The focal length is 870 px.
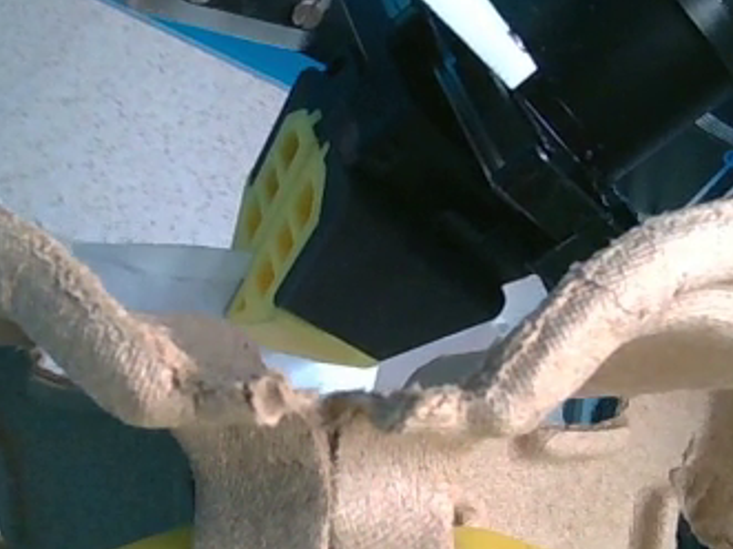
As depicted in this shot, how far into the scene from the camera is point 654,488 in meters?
0.138

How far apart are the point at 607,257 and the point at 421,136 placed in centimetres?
10.1

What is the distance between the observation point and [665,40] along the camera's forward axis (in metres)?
0.167

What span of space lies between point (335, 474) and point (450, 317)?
13.8cm

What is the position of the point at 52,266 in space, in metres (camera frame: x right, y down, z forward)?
(-0.026, -0.001, 0.069)

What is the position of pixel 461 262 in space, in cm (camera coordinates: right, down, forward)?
(2.2, -0.3, 20.2)

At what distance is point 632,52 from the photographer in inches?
6.63

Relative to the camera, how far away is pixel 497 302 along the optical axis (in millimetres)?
212

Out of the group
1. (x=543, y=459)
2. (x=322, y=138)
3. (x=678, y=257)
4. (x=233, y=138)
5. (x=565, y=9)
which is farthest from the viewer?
(x=233, y=138)

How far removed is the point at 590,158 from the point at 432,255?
0.040 m

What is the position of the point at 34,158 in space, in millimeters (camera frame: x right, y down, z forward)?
(-224, -78, 567)

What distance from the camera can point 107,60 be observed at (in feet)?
2.120

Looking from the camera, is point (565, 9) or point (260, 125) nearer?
point (565, 9)

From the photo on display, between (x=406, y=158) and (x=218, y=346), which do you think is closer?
(x=218, y=346)

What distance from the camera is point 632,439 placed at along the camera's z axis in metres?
0.131

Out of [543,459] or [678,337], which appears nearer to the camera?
[678,337]

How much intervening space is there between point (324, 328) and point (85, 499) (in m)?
0.101

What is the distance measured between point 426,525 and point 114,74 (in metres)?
0.623

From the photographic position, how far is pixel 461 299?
206mm

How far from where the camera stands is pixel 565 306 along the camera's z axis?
76 millimetres

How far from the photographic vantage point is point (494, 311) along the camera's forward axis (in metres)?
0.212

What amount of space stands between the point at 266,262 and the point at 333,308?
2.2 cm

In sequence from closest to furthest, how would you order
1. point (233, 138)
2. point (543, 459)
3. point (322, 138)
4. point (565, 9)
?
point (543, 459) < point (565, 9) < point (322, 138) < point (233, 138)
